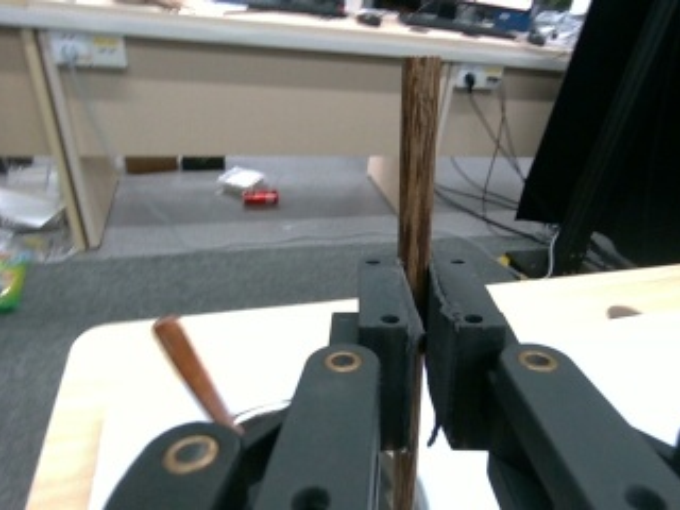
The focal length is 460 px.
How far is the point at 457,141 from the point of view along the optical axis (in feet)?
5.624

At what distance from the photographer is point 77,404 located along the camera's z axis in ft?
1.148

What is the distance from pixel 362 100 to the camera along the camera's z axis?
5.068 feet

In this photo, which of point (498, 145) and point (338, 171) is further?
point (338, 171)

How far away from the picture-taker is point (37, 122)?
1346 mm

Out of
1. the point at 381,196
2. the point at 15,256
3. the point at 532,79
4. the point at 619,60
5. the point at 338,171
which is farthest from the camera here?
the point at 338,171

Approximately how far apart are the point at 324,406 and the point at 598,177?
163.1 centimetres

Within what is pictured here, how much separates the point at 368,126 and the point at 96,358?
1.365 m

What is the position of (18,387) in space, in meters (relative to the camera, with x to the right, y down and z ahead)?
(-0.743, 0.308, 1.114)

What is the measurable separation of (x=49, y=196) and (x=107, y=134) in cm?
47.8

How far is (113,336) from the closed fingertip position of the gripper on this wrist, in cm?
37.1

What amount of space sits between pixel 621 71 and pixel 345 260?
1070mm

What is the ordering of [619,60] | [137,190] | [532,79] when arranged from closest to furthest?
[619,60], [532,79], [137,190]

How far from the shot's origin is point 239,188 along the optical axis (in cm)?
201.7

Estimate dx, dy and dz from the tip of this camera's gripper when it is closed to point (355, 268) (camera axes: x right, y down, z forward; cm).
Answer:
(4.2, 4.2, 153.1)

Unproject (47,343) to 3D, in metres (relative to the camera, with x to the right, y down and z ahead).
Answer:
(-0.750, 0.228, 1.236)

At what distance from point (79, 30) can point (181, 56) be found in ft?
0.810

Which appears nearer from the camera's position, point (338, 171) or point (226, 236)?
point (226, 236)

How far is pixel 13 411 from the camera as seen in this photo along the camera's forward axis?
1.061 meters

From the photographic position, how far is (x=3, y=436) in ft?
3.310

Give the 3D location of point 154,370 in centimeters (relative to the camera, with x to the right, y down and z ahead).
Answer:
(-14.9, 9.4, 38.2)

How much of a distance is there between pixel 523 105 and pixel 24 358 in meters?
1.740

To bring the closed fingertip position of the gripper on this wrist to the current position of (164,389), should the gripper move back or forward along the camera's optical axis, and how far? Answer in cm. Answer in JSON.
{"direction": "forward", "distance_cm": 22.9}

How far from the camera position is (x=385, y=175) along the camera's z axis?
6.896ft

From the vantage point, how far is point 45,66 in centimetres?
126.3

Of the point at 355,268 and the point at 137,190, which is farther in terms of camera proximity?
the point at 137,190

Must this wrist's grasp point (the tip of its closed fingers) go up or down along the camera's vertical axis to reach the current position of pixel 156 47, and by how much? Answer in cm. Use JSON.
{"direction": "up", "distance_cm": 58.1}
